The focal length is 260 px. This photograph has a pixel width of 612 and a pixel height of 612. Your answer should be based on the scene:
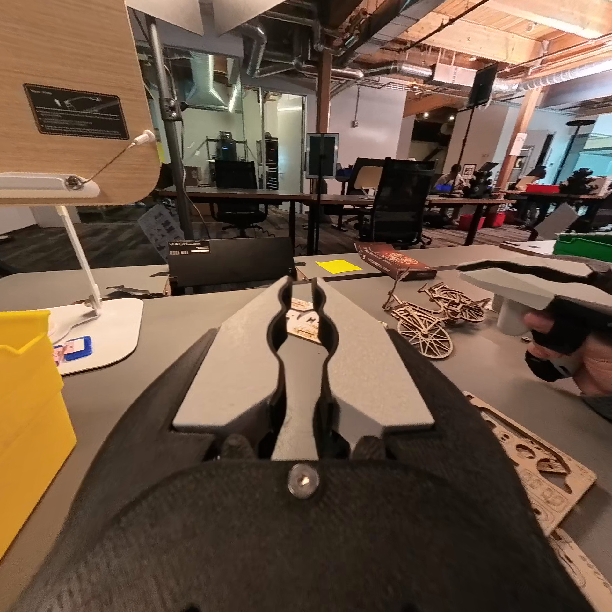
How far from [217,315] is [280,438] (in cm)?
21.6

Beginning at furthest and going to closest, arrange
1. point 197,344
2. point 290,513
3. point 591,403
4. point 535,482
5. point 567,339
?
point 591,403 → point 567,339 → point 535,482 → point 197,344 → point 290,513

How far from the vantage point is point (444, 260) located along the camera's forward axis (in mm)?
652

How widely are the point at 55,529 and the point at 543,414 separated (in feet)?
1.177

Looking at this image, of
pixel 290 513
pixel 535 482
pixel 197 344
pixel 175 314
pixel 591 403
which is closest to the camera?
pixel 290 513

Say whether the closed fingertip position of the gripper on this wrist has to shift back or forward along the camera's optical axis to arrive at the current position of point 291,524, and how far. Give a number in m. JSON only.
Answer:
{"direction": "back", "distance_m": 0.108}

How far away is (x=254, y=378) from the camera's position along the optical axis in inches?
2.99

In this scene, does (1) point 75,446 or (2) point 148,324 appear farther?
(2) point 148,324

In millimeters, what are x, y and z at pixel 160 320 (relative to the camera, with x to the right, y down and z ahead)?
(-197, 19, 346)

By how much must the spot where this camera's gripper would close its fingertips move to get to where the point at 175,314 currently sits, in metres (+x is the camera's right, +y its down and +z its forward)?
(-0.184, 0.027, 0.209)

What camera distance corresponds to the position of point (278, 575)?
0.129 feet

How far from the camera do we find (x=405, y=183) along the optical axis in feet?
6.722

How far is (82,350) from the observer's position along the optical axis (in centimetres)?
27.0

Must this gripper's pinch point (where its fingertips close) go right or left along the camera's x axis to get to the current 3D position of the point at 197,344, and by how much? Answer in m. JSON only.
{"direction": "left", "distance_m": 0.038}

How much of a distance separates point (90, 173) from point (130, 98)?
0.089m

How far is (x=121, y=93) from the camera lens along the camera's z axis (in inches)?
10.20

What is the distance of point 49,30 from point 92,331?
0.288 m

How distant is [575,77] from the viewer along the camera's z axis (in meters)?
4.924

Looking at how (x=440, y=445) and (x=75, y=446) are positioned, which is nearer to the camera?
(x=440, y=445)

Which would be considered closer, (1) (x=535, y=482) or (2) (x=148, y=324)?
(1) (x=535, y=482)

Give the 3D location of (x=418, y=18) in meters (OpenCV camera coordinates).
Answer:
(1.368, -3.506, 3.136)

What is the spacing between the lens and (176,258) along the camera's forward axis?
0.503 m

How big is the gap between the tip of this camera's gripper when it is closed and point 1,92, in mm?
315

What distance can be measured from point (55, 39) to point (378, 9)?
4.987m

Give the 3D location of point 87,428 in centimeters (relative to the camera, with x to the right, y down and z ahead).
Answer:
(-16.8, 9.4, 19.8)

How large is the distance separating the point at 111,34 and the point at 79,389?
0.340 metres

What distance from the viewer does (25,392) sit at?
138mm
